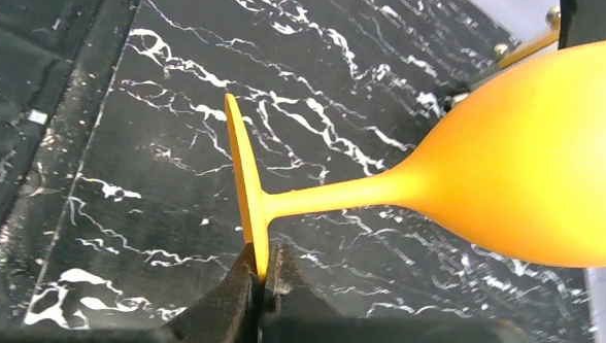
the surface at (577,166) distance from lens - 12.8 centimeters.
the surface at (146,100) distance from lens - 35.2 centimeters.
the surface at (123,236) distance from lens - 30.4 centimeters.
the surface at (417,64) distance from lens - 59.7 centimeters.
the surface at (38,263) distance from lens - 27.1 centimeters.
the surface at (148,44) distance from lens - 37.1 centimeters.
